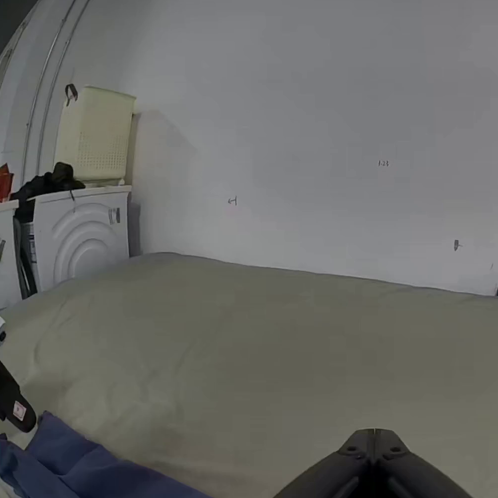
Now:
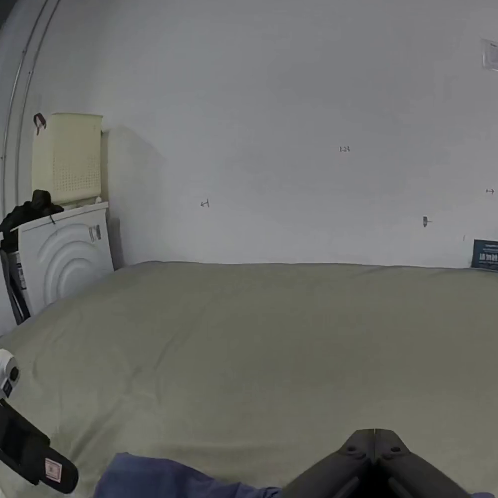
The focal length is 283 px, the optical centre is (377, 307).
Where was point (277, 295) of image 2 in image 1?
[306, 305]
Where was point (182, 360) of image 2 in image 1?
[206, 366]
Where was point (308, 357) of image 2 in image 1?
[346, 377]
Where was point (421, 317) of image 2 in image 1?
[456, 344]
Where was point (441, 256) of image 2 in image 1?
[469, 282]
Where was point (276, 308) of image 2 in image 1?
[306, 319]
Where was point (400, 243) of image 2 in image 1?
[428, 264]
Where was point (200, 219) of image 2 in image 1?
[225, 216]
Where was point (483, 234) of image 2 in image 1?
out of view
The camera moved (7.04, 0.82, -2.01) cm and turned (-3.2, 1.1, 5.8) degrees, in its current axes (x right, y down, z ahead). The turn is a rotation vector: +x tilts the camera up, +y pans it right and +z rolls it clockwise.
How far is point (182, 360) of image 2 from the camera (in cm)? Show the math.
Same point in image 1: (206, 366)
Lens distortion: too large to triangulate
Depth by eye ≈ 42.8 cm
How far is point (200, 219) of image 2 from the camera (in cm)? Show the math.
Same point in image 1: (225, 216)
Lens distortion: too large to triangulate
Depth by eye ≈ 108.8 cm
